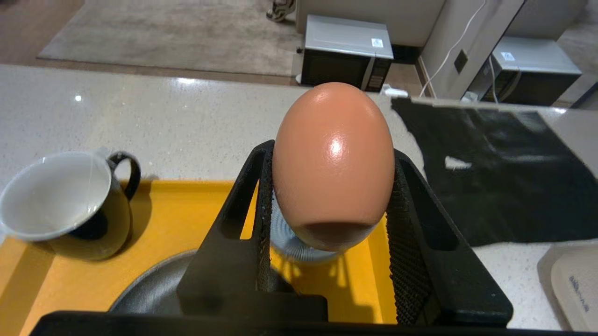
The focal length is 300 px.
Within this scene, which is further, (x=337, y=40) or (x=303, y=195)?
(x=337, y=40)

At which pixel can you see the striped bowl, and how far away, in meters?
[285,245], 0.308 meters

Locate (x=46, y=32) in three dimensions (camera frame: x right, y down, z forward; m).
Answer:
(-1.561, -0.821, 1.840)

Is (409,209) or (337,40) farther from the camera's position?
(337,40)

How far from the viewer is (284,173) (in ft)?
0.314

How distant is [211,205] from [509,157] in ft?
1.510

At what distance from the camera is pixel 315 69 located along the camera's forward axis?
5.501 feet

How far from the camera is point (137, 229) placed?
1.131 ft

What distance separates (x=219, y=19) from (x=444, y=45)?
1515mm

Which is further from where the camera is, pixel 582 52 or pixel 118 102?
pixel 582 52

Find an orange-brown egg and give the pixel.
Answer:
[333,164]

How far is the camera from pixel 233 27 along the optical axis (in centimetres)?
211.6

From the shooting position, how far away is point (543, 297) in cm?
34.9

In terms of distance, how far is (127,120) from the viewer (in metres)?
0.440

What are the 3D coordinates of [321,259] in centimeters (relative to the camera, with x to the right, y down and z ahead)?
(2.1, 9.6, 30.9)

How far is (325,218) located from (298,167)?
18 millimetres

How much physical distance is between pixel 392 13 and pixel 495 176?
158.8cm

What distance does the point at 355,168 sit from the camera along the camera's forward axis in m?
0.090

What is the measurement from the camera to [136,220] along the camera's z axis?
0.351 metres
